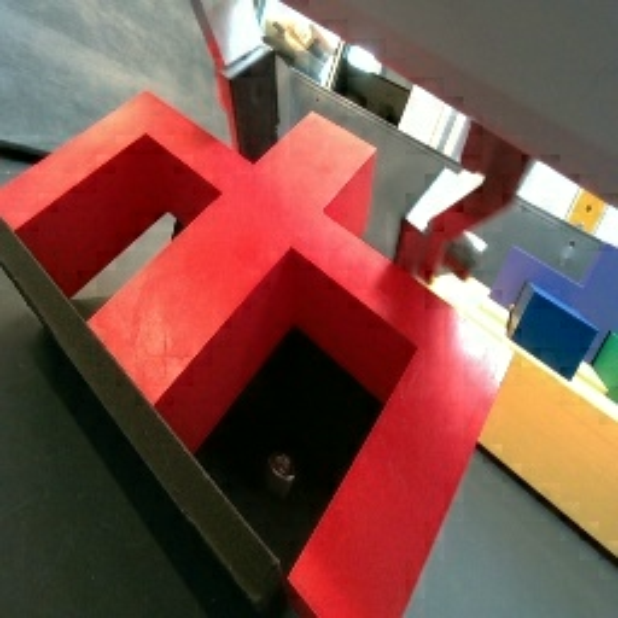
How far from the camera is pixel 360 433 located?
141 millimetres

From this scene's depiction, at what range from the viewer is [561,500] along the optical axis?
0.216m

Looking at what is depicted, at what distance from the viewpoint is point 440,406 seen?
3.57 inches

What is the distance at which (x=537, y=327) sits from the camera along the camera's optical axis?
23.0 centimetres

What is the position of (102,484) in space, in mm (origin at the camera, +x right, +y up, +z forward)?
(-57, -37, 106)

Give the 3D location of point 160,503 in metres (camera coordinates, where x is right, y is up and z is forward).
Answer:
(-0.041, -0.042, 0.108)

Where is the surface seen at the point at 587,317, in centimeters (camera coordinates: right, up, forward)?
(25.1, -0.6, 32.8)

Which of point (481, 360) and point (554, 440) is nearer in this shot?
point (481, 360)

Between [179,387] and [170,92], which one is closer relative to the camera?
[179,387]

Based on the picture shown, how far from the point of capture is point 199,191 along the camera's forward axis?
0.443ft

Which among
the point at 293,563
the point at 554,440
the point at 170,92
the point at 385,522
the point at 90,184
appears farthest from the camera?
the point at 170,92

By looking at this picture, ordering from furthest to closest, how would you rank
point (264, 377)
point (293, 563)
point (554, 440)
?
point (554, 440)
point (264, 377)
point (293, 563)

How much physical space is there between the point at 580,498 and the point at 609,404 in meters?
0.048

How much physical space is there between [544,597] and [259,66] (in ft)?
0.657

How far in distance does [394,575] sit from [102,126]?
148mm

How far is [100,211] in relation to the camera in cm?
13.8

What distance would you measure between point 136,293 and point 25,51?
9.59 inches

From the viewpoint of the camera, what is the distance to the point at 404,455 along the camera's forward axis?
8.5 centimetres

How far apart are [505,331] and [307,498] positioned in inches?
7.84

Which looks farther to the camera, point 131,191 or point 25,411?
point 131,191

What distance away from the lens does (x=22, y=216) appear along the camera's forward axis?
119mm

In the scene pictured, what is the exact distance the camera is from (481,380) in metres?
0.094

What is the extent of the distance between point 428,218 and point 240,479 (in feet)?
0.274
